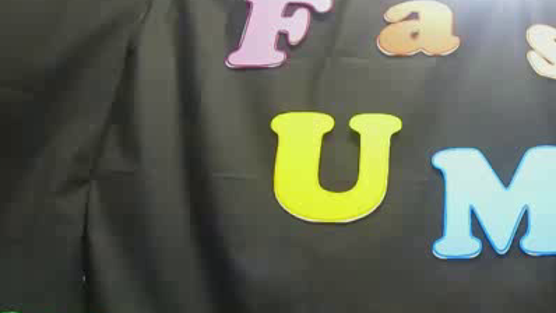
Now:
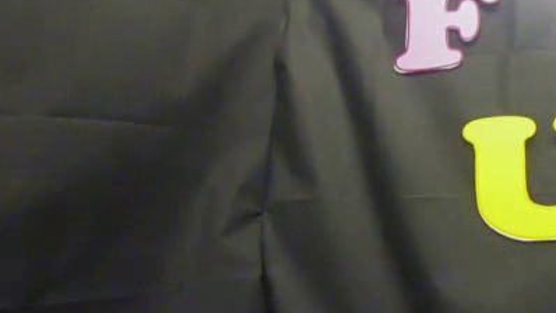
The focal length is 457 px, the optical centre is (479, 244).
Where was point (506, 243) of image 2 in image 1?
[295, 222]
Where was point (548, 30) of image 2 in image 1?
[365, 40]
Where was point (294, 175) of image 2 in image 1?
[122, 148]
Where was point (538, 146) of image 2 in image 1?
[333, 140]
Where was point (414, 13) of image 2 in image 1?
[254, 15]
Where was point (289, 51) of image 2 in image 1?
[142, 38]
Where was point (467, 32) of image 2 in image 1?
[294, 37]
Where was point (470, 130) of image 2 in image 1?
[277, 122]
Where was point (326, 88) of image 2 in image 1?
[166, 75]
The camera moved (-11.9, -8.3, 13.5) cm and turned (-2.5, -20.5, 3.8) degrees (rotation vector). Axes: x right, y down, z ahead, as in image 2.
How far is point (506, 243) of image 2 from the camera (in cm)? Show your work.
In image 1: (295, 222)
Lens distortion: too large to triangulate
Estimated depth ≈ 96.0 cm
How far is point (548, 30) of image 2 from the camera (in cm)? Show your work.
In image 1: (365, 40)
Lens distortion: too large to triangulate
Estimated depth ≈ 100.1 cm
